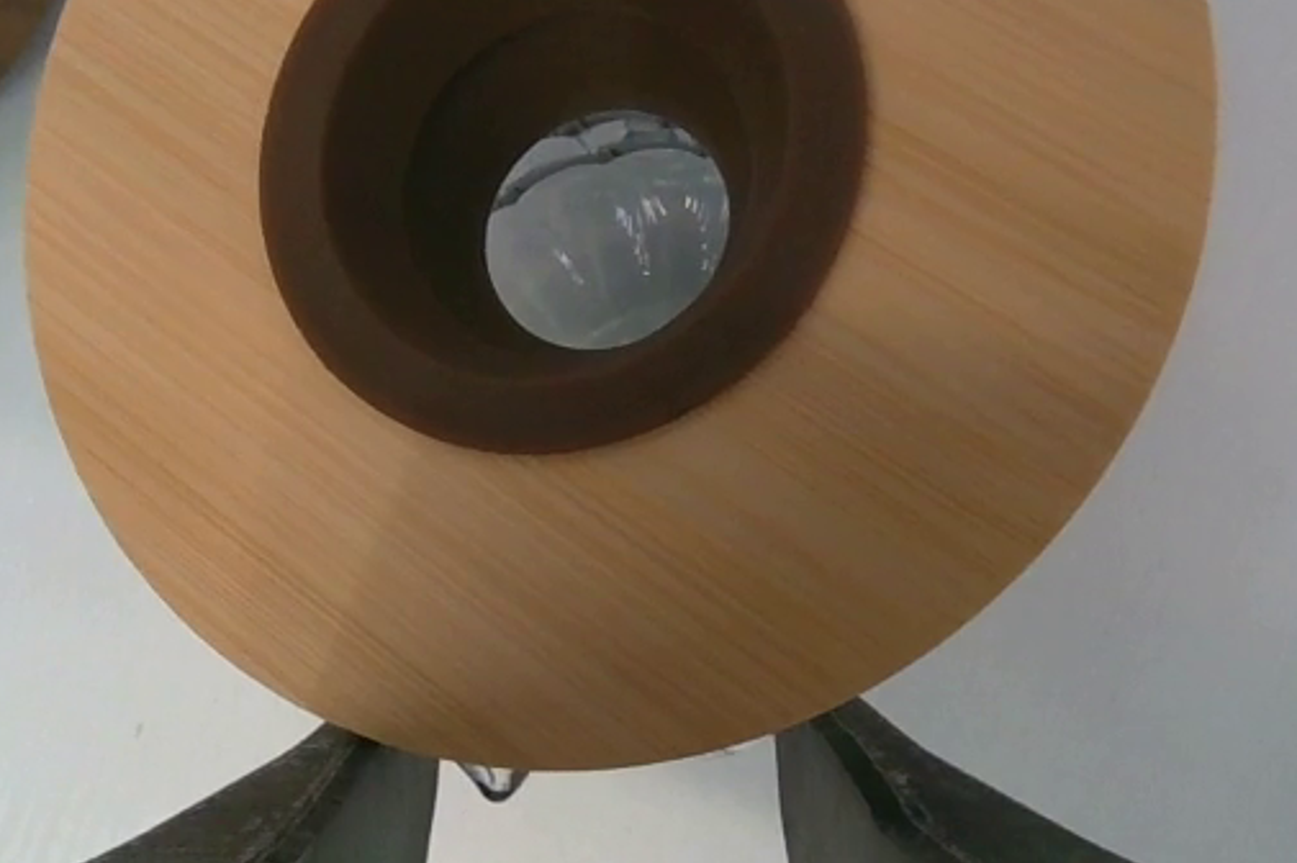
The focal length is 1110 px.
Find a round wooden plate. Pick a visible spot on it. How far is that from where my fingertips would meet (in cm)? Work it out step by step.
Where the fingertips would meet: at (608, 683), depth ≈ 14.9 cm
Round wooden plate: at (553, 558), depth ≈ 10.3 cm
Forward = object depth - fingertip depth = 10.3 - 14.9 = -4.6 cm
Right of the fingertips ≈ -0.5 cm
Down from the fingertips ≈ -1.7 cm
Total distance = √(forward² + right² + down²) = √((-4.6)² + (-0.5)² + (-1.7)²) = 4.9 cm
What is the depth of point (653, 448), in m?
0.10
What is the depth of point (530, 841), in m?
0.21
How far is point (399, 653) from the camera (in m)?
0.11
